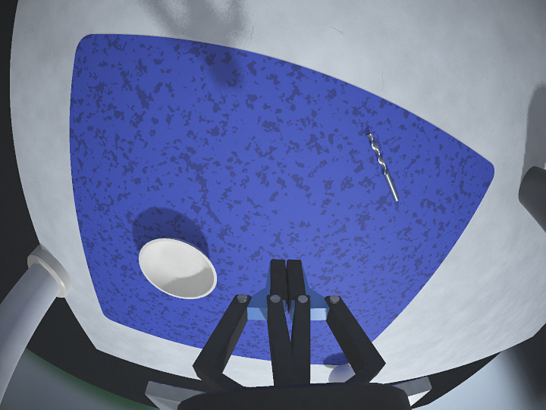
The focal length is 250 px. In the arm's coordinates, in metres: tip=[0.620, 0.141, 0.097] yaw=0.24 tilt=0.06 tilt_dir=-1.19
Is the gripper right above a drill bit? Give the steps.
Drill bit: pixel (384, 166)
Where the gripper would land: (281, 198)
Error right in the image ≈ 0.086 m
Error up in the image ≈ 0.037 m
Image right, in the arm's axes = (cos(yaw), sin(yaw)) = (cos(0.24), sin(0.24)) = (0.971, 0.238)
Image up, in the arm's axes = (-sin(yaw), cos(yaw)) = (-0.238, 0.971)
Move = error right × image right + error up × image up = 0.086 × (0.971, 0.238) + 0.037 × (-0.238, 0.971) = (0.075, 0.056) m
Goal = tip + move = (0.620, 0.141) + (0.075, 0.056) = (0.695, 0.197) m
Length of the move = √(0.075² + 0.056²) = 0.094 m
Lined up (within 0.02 m)? 0.094 ≥ 0.02, so no
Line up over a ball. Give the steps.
Ball: pixel (341, 373)
Where the gripper would land: (281, 198)
Error right in the image ≈ 0.124 m
Error up in the image ≈ -0.323 m
Image right, in the arm's axes = (cos(yaw), sin(yaw)) = (cos(0.24), sin(0.24)) = (0.971, 0.238)
Image up, in the arm's axes = (-sin(yaw), cos(yaw)) = (-0.238, 0.971)
Move = error right × image right + error up × image up = 0.124 × (0.971, 0.238) + (-0.323) × (-0.238, 0.971) = (0.197, -0.284) m
Goal = tip + move = (0.620, 0.141) + (0.197, -0.284) = (0.817, -0.143) m
Length of the move = √(0.197² + (-0.284)²) = 0.346 m
Lined up already (within 0.02 m)? 0.346 ≥ 0.02, so no
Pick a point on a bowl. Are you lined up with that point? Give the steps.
Bowl: pixel (177, 268)
Where the gripper would land: (281, 198)
Error right in the image ≈ -0.108 m
Error up in the image ≈ -0.087 m
Image right, in the arm's axes = (cos(yaw), sin(yaw)) = (cos(0.24), sin(0.24)) = (0.971, 0.238)
Image up, in the arm's axes = (-sin(yaw), cos(yaw)) = (-0.238, 0.971)
Move = error right × image right + error up × image up = -0.108 × (0.971, 0.238) + (-0.087) × (-0.238, 0.971) = (-0.084, -0.110) m
Goal = tip + move = (0.620, 0.141) + (-0.084, -0.110) = (0.536, 0.031) m
Length of the move = √((-0.084)² + (-0.110)²) = 0.138 m
Lined up (within 0.02 m)? 0.138 ≥ 0.02, so no
